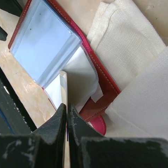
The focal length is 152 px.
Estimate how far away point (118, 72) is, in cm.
15.0
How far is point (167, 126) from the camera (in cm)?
12.0
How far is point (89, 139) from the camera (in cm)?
3.3
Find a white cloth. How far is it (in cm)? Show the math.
Location: (127, 39)
Edges: (97, 56), (148, 21)
Size in pixels = √((148 - 97)² + (56 - 21)²) = 62 px
Real size ≈ 5.5 cm
Depth = focal length · real size / size in pixels = 152 · 5.5 / 62 = 13.5 cm
